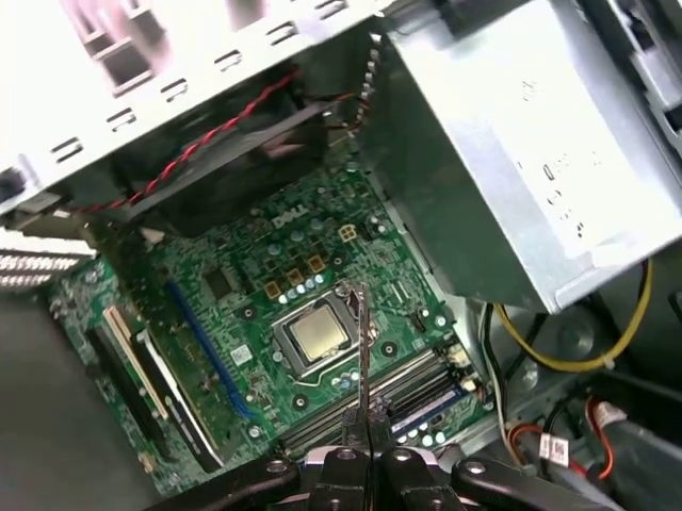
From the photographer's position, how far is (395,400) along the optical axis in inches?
11.99

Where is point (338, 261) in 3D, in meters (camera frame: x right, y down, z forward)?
(-0.001, 0.000, 0.311)

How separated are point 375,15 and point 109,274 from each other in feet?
0.827

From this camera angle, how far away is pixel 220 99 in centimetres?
16.0

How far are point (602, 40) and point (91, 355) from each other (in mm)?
353

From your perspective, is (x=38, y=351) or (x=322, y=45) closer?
(x=322, y=45)

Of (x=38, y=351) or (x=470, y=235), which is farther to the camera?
(x=38, y=351)

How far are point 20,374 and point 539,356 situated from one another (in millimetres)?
322

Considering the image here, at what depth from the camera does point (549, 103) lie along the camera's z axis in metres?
0.175

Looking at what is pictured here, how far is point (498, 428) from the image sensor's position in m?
0.318

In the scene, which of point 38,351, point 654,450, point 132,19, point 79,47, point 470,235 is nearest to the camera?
point 470,235

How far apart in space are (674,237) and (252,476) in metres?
0.189

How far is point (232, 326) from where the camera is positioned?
0.307 metres

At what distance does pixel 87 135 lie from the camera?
5.92 inches

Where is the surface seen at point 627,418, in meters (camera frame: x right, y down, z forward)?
(0.176, 0.097, 0.256)

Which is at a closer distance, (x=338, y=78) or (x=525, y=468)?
(x=338, y=78)

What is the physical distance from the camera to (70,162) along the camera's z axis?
15.0 cm

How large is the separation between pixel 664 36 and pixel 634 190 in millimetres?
61

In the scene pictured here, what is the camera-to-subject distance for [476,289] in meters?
0.244

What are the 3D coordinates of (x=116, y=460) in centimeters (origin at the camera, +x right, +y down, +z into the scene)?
(-15.0, 13.5, 28.2)

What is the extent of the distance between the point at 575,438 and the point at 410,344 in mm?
148

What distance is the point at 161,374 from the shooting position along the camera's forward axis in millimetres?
235

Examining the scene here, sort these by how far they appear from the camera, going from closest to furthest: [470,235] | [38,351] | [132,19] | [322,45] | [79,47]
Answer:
1. [322,45]
2. [470,235]
3. [38,351]
4. [132,19]
5. [79,47]
